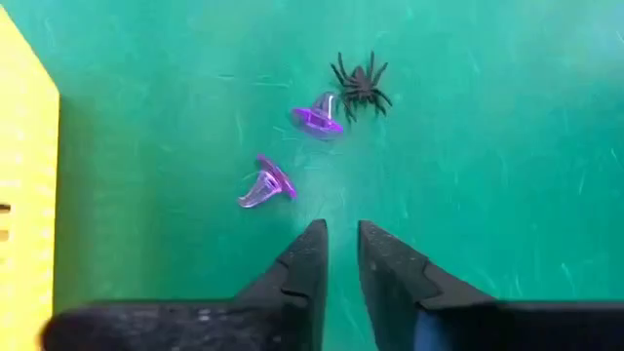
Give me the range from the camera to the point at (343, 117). 14.6 cm
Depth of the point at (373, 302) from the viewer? 8.6 cm
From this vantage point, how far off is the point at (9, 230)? 7.8 cm
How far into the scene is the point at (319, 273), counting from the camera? 7.0 cm
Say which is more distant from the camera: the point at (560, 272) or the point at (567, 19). the point at (567, 19)
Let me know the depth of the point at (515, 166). 16.5 cm
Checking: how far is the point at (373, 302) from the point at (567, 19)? 21.4 cm
